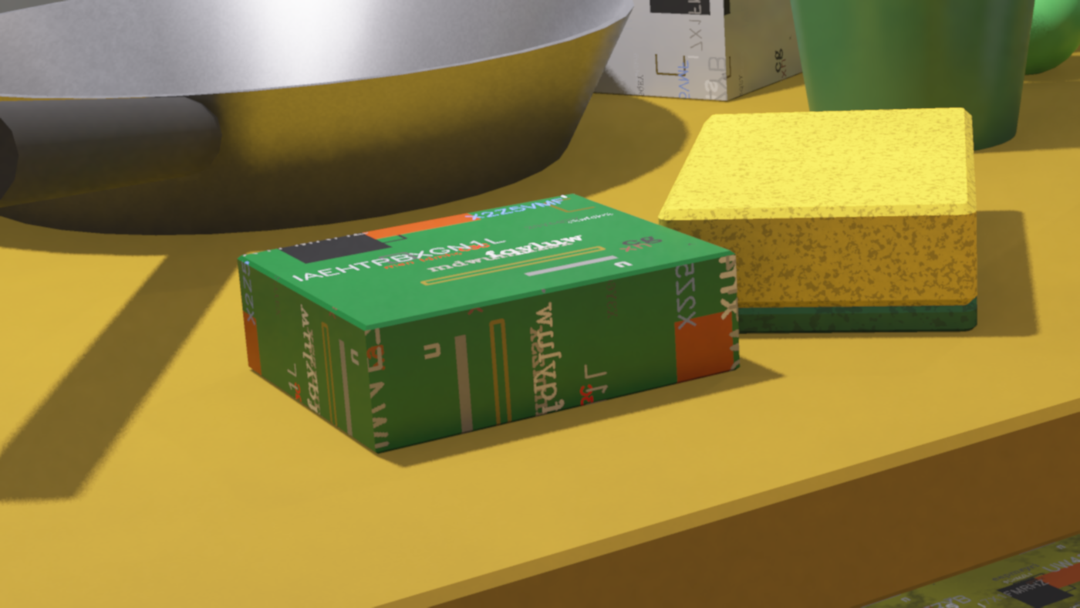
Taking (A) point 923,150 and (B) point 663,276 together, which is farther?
(A) point 923,150

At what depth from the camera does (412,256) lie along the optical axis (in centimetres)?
49.0

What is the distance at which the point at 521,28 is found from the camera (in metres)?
0.783

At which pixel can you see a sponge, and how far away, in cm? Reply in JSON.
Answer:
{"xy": [838, 217], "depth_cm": 49.8}

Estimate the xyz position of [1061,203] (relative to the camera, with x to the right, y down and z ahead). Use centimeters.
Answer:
(14.3, -2.8, 60.8)

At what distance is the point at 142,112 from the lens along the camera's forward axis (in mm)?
537

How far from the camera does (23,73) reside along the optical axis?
77.1cm

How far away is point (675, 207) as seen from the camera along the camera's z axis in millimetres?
508

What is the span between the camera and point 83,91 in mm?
787

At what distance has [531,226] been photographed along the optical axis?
1.670ft

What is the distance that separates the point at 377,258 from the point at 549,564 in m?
0.120

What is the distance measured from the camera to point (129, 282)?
0.590m

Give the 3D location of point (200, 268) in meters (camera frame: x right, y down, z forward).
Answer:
(-0.092, -0.010, 0.600)

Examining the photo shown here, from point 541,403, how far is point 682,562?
0.224 ft

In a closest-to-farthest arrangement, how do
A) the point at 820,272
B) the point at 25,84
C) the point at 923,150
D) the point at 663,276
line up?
the point at 663,276 → the point at 820,272 → the point at 923,150 → the point at 25,84

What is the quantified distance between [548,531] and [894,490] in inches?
2.85

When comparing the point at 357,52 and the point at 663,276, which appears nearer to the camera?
the point at 663,276
